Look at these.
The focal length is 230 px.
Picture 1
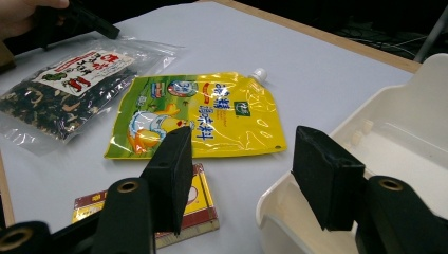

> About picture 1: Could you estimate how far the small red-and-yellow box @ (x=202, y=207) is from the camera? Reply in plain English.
I'd estimate 7.7 inches.
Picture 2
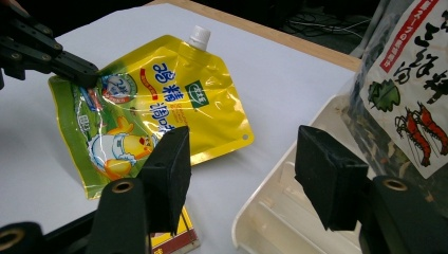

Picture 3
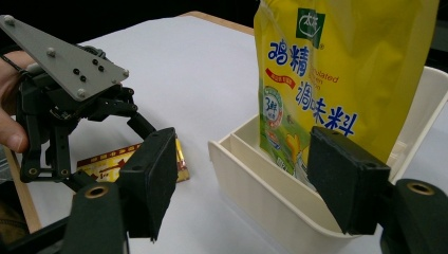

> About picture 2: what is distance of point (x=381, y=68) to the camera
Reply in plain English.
7.9 inches or so.
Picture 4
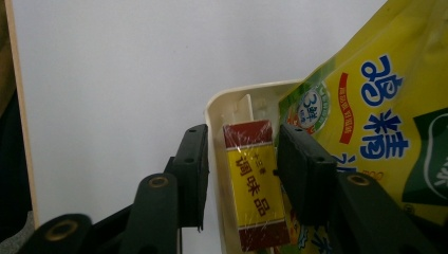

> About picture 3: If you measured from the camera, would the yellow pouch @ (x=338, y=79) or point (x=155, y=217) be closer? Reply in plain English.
It's point (x=155, y=217).
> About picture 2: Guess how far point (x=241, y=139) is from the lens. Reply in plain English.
Close to 10.4 inches.
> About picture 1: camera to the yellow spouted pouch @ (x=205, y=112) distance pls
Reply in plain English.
I'd say 11.2 inches.
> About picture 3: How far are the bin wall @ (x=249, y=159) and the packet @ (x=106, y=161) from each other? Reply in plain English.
Estimated: 6.5 inches.
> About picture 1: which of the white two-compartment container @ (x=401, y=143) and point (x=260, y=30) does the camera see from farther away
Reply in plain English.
It's point (x=260, y=30).
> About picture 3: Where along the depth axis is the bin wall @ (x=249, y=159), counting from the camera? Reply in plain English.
Roughly 9.2 inches from the viewpoint.
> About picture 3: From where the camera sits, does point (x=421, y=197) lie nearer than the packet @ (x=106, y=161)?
yes
